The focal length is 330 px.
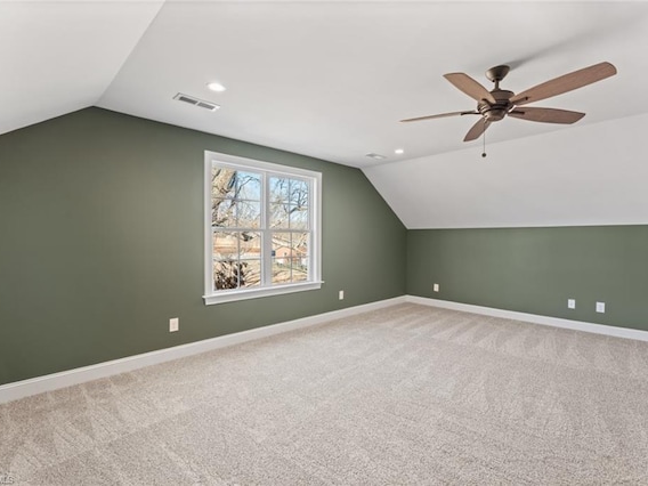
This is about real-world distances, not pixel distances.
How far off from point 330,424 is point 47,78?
2.72m

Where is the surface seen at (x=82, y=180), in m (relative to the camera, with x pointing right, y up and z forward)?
(-2.08, 0.54, 2.89)

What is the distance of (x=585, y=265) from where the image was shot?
4.42 metres

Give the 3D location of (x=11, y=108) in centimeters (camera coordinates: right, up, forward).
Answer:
(-196, 84, 211)

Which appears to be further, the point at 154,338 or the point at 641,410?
the point at 154,338

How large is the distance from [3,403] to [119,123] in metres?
2.43

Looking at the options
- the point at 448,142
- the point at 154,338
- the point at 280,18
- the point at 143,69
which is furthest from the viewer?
the point at 448,142

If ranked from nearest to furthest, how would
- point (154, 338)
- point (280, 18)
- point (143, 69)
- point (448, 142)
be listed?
1. point (280, 18)
2. point (143, 69)
3. point (154, 338)
4. point (448, 142)

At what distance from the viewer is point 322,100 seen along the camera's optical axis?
9.07 ft

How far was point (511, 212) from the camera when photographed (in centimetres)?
487

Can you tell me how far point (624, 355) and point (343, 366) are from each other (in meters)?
3.02

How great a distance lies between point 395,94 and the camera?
2.63m

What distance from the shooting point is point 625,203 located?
3909mm

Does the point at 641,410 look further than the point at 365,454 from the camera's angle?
Yes

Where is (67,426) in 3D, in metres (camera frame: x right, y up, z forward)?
(-1.69, -1.21, 2.21)

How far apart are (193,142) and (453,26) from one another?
109 inches

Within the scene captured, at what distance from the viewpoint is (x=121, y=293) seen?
3.09m

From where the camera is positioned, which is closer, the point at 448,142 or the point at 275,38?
the point at 275,38

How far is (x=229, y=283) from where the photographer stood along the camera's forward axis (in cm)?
397

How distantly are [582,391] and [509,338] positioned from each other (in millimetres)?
1465

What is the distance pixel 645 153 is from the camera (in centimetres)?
334

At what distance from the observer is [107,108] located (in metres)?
3.00

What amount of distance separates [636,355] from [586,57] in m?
3.20
